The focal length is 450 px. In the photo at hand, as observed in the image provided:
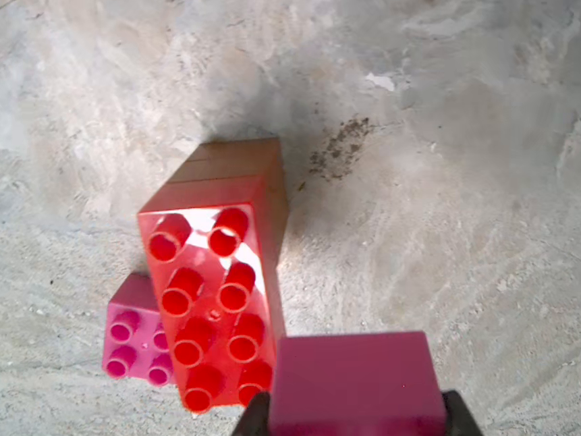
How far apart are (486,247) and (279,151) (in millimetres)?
95

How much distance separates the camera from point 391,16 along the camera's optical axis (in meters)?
0.153

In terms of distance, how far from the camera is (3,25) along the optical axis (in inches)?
6.59

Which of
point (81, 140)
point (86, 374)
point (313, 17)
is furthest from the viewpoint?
point (86, 374)

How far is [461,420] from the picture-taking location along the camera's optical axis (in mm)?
85

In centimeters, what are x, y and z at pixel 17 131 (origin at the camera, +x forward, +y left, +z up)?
(18.4, 10.2, 3.2)

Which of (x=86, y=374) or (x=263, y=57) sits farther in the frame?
(x=86, y=374)

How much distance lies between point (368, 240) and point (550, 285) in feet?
0.272

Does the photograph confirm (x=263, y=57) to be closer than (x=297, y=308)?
Yes

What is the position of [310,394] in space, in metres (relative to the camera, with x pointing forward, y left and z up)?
(0.090, -0.004, -0.030)

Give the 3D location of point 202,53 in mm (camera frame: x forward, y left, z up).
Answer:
(165, 31, 56)

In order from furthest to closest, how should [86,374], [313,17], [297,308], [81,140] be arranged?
[86,374]
[297,308]
[81,140]
[313,17]

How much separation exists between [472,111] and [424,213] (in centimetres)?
4.3

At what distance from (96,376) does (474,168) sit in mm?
189

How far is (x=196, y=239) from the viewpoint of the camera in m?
0.131

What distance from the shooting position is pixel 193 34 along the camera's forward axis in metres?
0.162

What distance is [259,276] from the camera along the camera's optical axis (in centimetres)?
13.3

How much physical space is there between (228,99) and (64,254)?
3.71 inches

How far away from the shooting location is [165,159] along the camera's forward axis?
0.601ft

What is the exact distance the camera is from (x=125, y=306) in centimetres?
19.0

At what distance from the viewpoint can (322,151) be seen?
0.177m

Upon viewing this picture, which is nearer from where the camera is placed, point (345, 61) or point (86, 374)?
point (345, 61)

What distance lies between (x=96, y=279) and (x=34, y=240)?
28 mm
